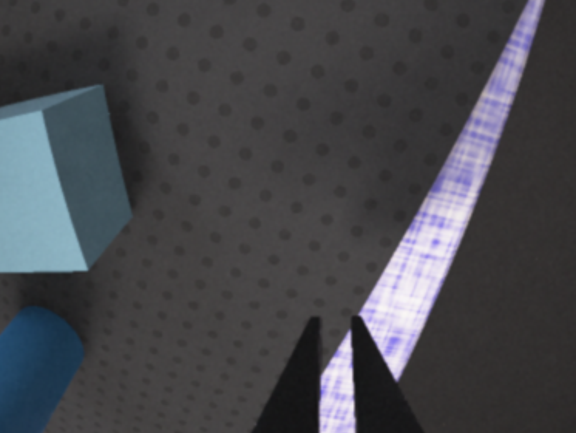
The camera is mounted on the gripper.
The distance between the lens and the cylinder at pixel (x=3, y=405) is 0.115m.
The z-distance from the camera to the spot at pixel (x=454, y=319) is 0.883m.
In this photo, of the spot at pixel (x=291, y=92) and the spot at pixel (x=11, y=285), the one closer to the camera is the spot at pixel (x=291, y=92).
The spot at pixel (x=379, y=62) lies at roughly 0.109m from the camera.
From where the picture was taken, the spot at pixel (x=102, y=57) is about 0.114m away.
The camera sees the spot at pixel (x=36, y=166) at a depth of 0.096m.
Seen from the camera, the spot at pixel (x=315, y=33) lies at a depth of 0.107m.
